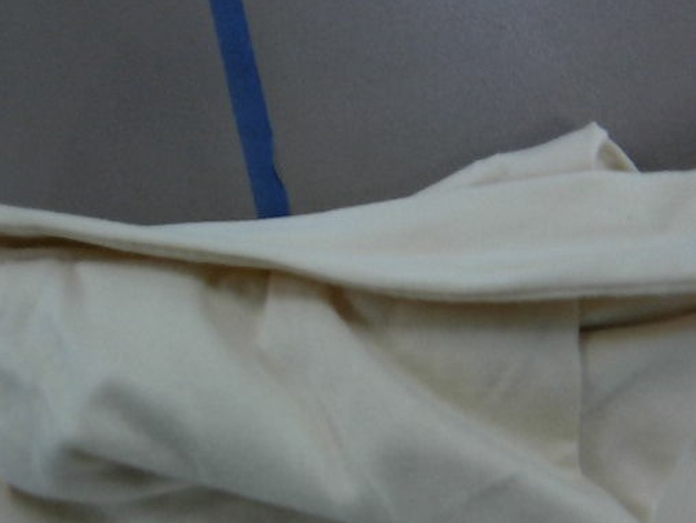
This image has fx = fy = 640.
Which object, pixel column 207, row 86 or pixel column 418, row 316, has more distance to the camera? pixel column 207, row 86
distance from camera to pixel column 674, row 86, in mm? 181mm
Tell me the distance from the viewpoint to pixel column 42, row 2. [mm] 202mm
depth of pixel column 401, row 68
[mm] 188mm
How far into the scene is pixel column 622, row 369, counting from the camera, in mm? 157mm
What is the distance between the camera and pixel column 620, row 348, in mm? 158mm
